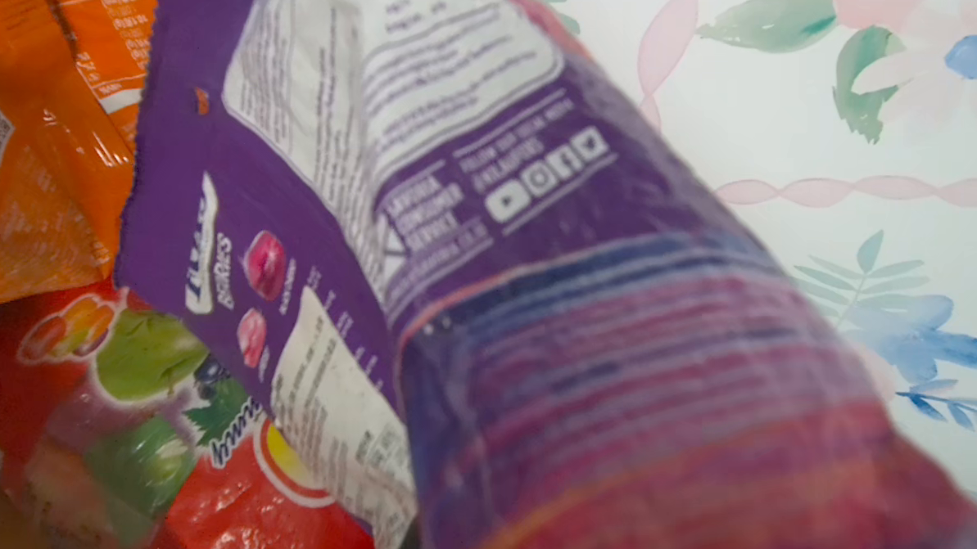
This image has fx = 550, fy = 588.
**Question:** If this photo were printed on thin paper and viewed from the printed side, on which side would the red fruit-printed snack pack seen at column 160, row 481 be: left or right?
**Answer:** Left.

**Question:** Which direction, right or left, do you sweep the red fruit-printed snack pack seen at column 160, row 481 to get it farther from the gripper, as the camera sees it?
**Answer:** Left.

